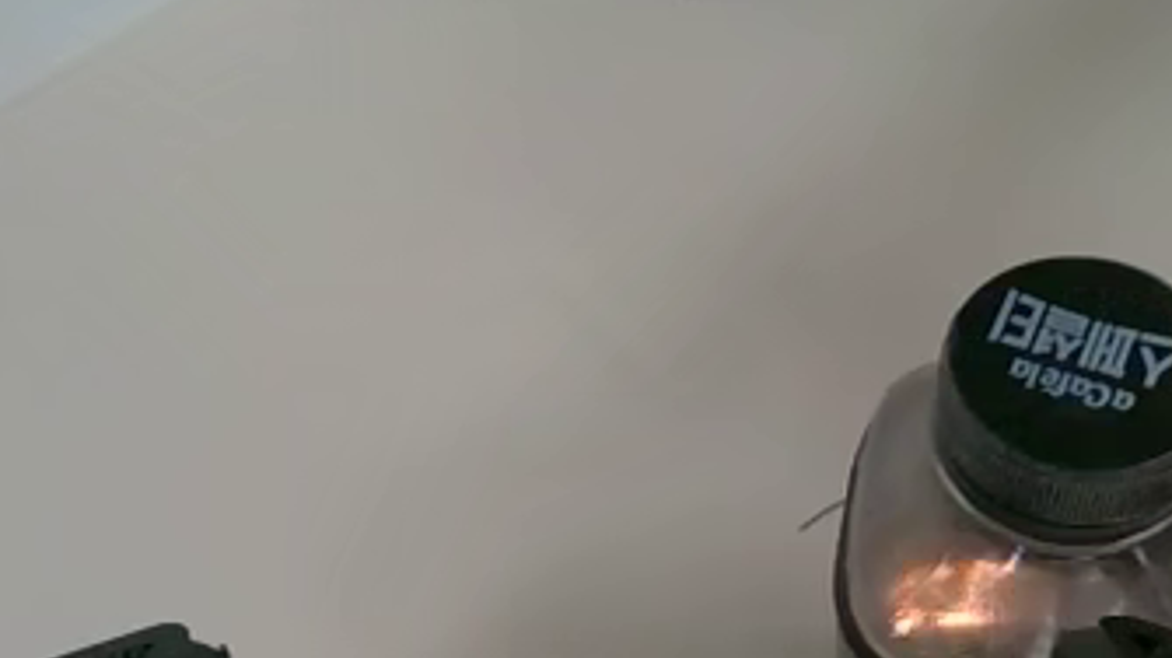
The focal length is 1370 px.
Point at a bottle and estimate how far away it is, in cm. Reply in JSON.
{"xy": [1040, 474], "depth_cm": 18.4}
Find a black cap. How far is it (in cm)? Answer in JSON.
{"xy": [1079, 376], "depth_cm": 18.8}
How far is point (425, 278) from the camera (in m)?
0.421
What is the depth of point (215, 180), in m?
0.447
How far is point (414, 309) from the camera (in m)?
0.415
